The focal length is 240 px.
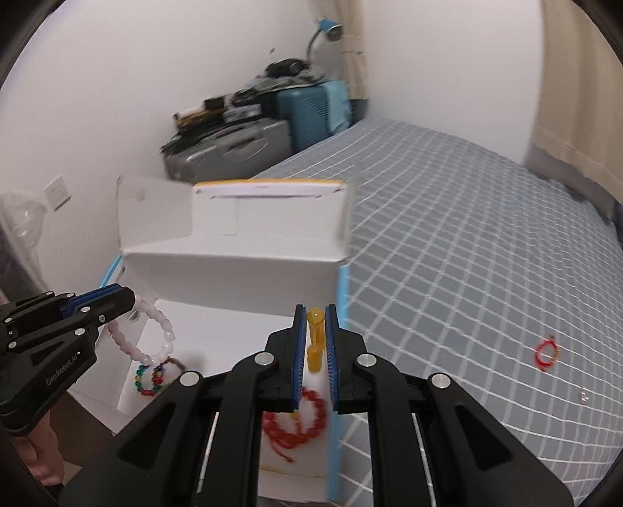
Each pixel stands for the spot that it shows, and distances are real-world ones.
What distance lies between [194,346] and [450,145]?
3.564ft

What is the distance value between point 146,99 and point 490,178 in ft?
4.174

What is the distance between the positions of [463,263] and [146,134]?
1032 mm

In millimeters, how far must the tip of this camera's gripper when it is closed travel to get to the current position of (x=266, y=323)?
227

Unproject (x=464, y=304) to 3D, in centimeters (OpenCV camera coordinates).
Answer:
(25.0, 8.5, 34.9)

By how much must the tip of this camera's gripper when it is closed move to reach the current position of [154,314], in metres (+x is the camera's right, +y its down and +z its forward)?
(-0.147, 0.017, 0.044)

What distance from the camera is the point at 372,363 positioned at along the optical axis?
7.6 centimetres

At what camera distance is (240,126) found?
745 mm

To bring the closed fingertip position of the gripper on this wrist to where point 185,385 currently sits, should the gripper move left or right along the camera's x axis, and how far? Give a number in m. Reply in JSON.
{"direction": "left", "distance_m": 0.044}

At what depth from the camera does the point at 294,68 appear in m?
0.787

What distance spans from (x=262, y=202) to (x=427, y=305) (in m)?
0.369

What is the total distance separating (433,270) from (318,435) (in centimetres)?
33.8

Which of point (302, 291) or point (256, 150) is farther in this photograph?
point (256, 150)

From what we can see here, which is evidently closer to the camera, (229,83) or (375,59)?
(229,83)

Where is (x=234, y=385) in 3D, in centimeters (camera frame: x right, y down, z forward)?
(-2.6, 4.0, 6.3)

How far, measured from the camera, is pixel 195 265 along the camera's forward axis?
282 millimetres

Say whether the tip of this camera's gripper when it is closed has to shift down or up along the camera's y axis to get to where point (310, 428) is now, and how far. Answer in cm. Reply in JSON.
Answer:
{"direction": "down", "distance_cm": 16.6}

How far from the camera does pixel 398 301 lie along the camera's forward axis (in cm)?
36.1

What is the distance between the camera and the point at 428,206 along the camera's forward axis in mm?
583

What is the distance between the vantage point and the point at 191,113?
657 millimetres

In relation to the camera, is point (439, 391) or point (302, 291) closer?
point (439, 391)

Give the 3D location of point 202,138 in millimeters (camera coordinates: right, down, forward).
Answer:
(-388, -387, 671)

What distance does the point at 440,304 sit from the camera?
0.352 m

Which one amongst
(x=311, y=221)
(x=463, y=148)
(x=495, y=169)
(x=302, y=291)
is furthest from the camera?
(x=463, y=148)

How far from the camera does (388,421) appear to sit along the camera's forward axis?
0.051 meters

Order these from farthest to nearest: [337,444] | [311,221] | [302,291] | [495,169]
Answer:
[495,169] > [311,221] > [302,291] > [337,444]

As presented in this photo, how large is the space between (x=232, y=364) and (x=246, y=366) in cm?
25.9
